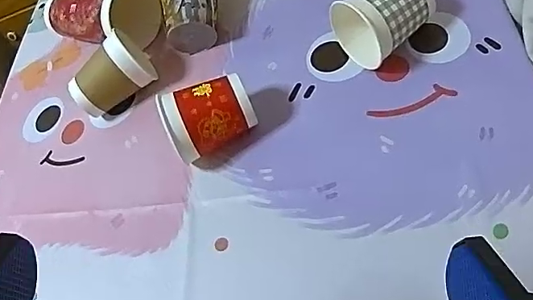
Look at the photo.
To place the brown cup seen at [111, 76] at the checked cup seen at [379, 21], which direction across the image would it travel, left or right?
right
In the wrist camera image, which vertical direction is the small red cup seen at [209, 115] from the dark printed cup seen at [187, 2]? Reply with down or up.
down
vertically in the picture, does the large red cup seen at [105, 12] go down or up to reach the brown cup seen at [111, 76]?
down
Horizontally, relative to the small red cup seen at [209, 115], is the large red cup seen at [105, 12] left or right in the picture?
left
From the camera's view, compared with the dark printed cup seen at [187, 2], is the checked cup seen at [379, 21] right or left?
right
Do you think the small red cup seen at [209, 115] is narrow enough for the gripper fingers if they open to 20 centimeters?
yes
